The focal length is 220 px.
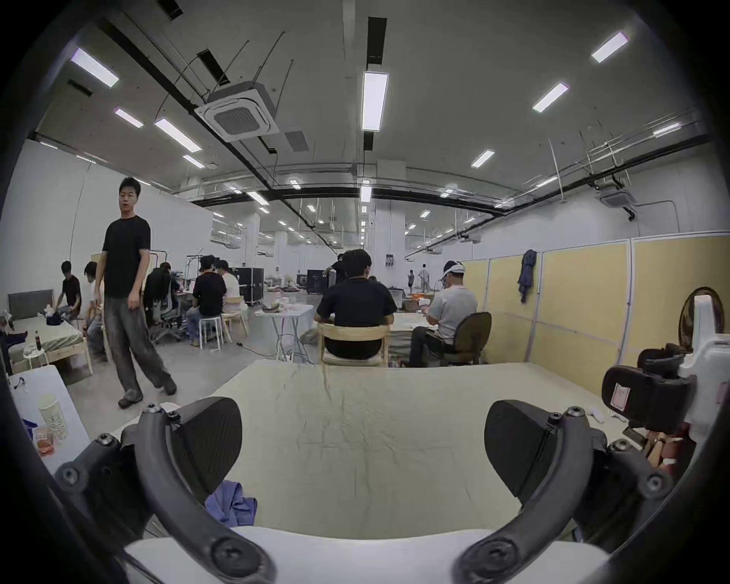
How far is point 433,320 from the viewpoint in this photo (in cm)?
197.8

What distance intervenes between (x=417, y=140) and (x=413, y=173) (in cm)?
181.5

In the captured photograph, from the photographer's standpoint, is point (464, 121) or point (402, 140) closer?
point (464, 121)

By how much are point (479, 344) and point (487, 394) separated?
911 mm

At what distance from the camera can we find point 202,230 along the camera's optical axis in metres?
5.066

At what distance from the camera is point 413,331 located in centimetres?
228.6

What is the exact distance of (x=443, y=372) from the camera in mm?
1240

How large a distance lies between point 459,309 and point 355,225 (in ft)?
22.226

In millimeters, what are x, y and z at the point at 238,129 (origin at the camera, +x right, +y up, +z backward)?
(-1929, 2498, -2308)

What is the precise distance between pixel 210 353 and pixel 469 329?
119.00 inches

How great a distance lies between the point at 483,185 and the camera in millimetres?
7001

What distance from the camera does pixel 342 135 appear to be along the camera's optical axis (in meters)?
5.172

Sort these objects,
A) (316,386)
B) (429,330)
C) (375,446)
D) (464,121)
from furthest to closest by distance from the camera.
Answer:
(464,121) > (429,330) > (316,386) > (375,446)

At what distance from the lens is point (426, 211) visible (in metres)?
7.739

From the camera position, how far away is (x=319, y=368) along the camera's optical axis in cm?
125.7

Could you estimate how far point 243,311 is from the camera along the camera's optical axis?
3.321 m

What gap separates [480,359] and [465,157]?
6464mm

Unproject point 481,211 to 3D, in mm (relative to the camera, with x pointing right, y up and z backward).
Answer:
(3966, 2758, -6343)

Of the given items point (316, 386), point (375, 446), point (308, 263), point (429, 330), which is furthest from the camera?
point (308, 263)

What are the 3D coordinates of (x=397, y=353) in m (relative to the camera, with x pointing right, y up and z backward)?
(0.364, -0.669, -2.334)

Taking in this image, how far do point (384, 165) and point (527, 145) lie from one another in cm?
475.5

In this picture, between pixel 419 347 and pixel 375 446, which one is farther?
pixel 419 347

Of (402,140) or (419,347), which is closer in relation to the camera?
(419,347)
